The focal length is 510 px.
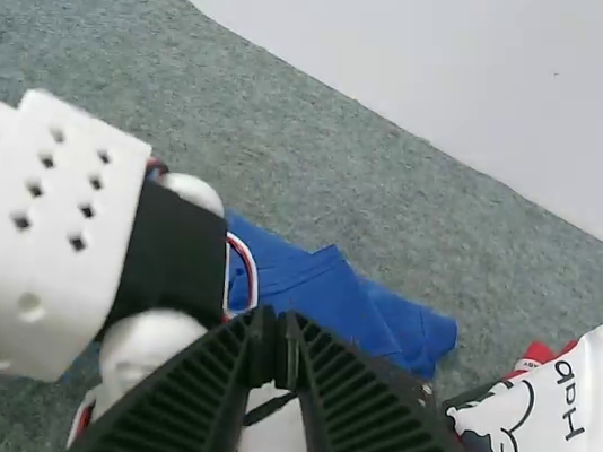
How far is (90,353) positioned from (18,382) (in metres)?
0.038

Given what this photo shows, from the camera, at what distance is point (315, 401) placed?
0.096 metres

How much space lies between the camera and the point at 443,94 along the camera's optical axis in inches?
21.94

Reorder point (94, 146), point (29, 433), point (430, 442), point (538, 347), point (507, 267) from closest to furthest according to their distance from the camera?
point (430, 442), point (94, 146), point (29, 433), point (538, 347), point (507, 267)

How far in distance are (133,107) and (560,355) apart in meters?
0.395

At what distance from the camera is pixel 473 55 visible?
0.521 meters

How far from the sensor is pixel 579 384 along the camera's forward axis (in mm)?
332

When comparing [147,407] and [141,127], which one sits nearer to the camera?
[147,407]

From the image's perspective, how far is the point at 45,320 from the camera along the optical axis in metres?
0.098

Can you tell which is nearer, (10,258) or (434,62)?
(10,258)

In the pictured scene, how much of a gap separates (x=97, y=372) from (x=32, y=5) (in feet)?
1.296

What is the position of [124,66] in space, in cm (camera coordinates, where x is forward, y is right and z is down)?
(49.2, -16.8, -15.2)

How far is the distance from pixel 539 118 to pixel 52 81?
470 mm

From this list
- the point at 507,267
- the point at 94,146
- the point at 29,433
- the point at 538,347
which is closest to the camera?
the point at 94,146

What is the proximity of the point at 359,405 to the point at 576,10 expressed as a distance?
0.498 m

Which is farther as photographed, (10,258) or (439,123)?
(439,123)

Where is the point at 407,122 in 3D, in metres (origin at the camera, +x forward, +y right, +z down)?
(0.592, 0.124, -0.121)

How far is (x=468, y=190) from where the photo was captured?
0.548m

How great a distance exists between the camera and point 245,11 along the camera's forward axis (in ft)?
1.955

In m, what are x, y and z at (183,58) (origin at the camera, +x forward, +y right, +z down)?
(0.533, -0.122, -0.174)

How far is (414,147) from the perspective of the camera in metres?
0.573

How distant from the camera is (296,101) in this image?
21.77 inches
